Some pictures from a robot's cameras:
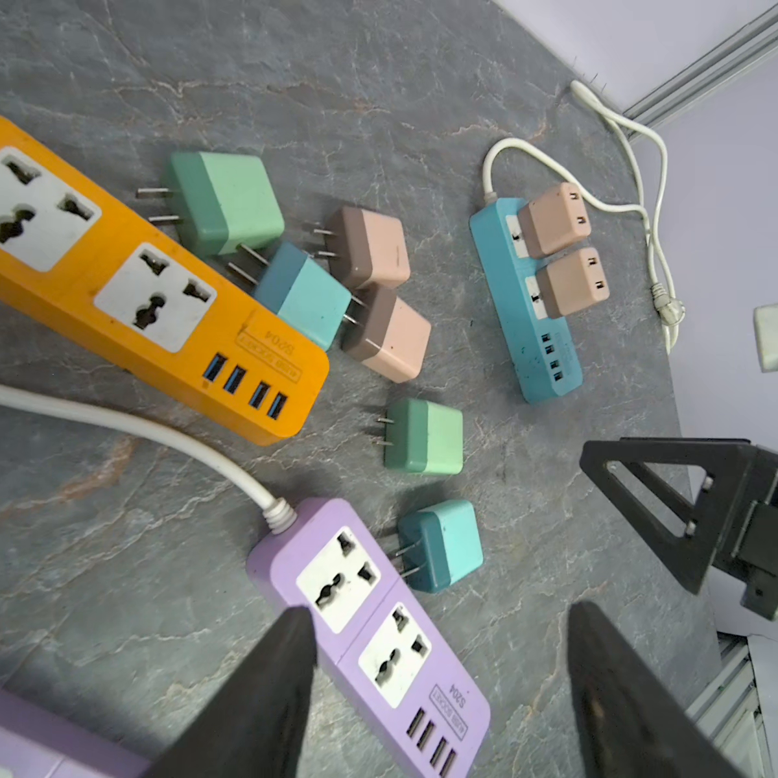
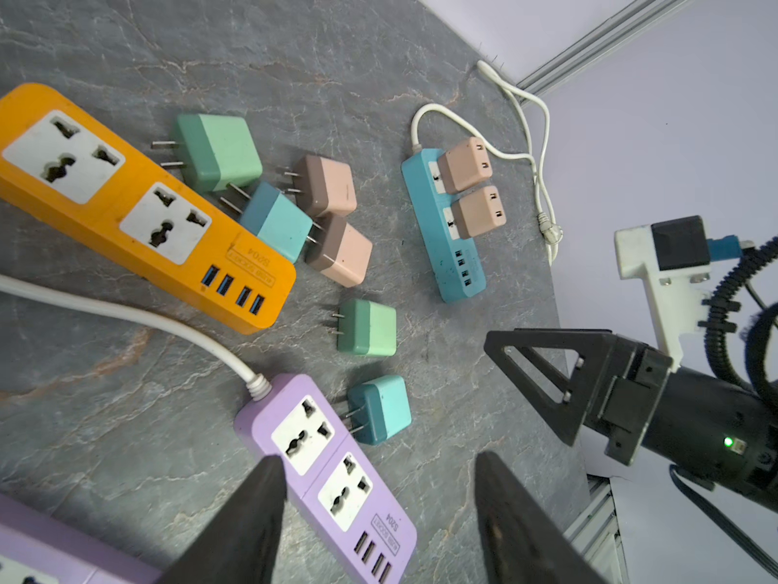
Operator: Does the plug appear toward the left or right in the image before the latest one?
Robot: left
